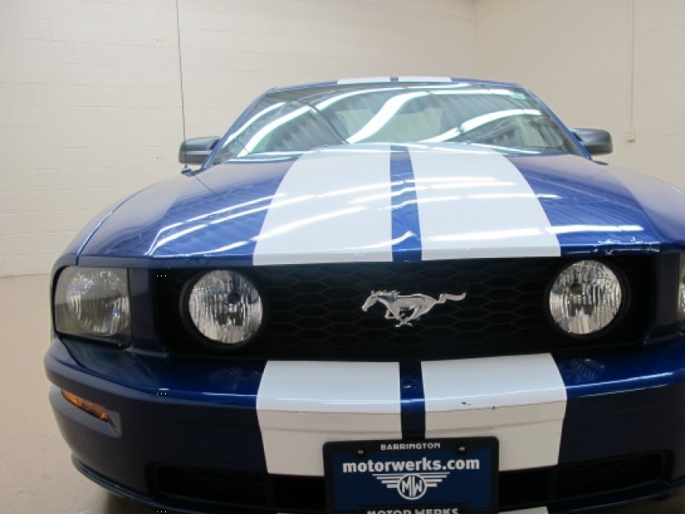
What's the extra depth of the car windshield glass near (393, 119) beyond the license plate near (411, 479) (centimeters)? Tell me briefly.
Answer: Around 128 cm, I think.
Depth reading at the headlight lens near (585, 298) (centimeters)? Tell me briefly.
Answer: The headlight lens near (585, 298) sits about 189 cm away.
Depth to the blue mustang near (402, 319), please. Report lengths in centimeters. Tell me briefly.
Answer: 186 cm.
Work out how far the headlight lens near (585, 298) is from the spot at pixel (656, 480). Report lengths in centimeters. Tell me briefly.
Answer: Close to 43 cm.
Is it more than 100 cm from the camera to the front bumper near (287, 428)?
Answer: Yes
Would you say the spot at pixel (195, 284) sits under 300 cm away from the camera?
Answer: Yes
Tell me the distance from the camera to the spot at pixel (366, 292). Report lengths in centimeters. Tell me briefly.
Answer: The spot at pixel (366, 292) sits about 187 cm away.
